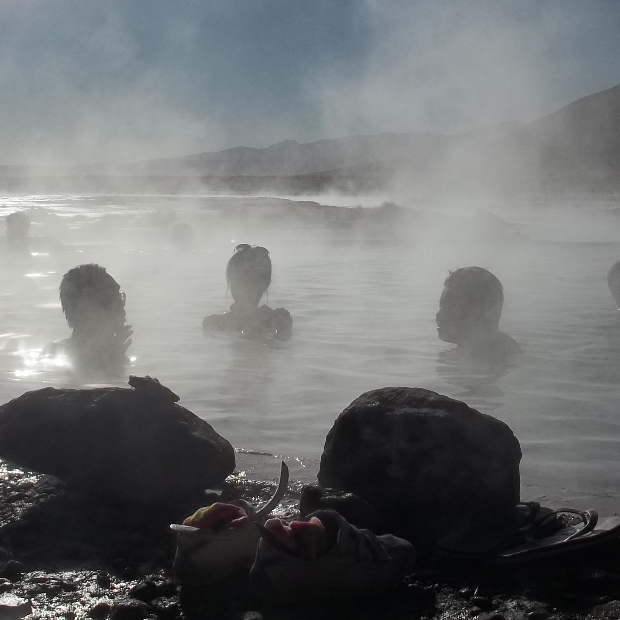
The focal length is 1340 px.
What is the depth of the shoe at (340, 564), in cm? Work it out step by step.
Opposite edges: (251, 568), (415, 552)
Physical span across the view ≈ 25.1 cm
Span in pixels = √((415 - 251)² + (568 - 552)²) = 165 px
Depth = focal length · physical span / span in pixels = 1340 · 25.1 / 165 = 203.8 cm
